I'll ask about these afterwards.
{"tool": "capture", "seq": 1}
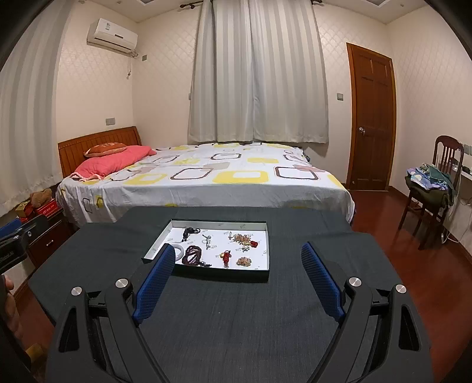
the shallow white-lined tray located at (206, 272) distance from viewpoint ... 1.3ft
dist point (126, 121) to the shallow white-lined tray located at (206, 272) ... 8.1ft
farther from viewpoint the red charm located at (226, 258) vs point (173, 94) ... point (173, 94)
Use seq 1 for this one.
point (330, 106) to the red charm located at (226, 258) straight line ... 7.0ft
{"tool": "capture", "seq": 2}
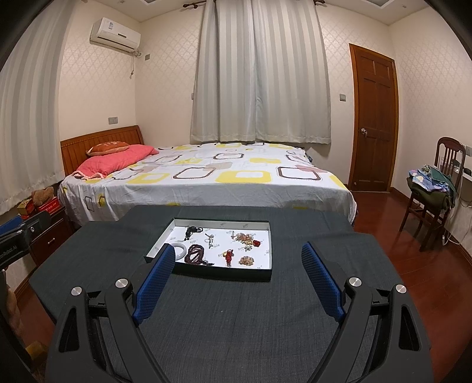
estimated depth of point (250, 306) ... 1.1ft
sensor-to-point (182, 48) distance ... 5.5ft
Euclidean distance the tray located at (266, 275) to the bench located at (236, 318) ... 0.4ft
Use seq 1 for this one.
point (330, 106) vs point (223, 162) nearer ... point (223, 162)
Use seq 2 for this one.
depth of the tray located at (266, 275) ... 1.2ft
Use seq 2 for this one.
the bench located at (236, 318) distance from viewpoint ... 1.0ft
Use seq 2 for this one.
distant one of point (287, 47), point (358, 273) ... point (287, 47)
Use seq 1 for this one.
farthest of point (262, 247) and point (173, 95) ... point (173, 95)
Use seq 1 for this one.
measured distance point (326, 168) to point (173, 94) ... 7.2ft
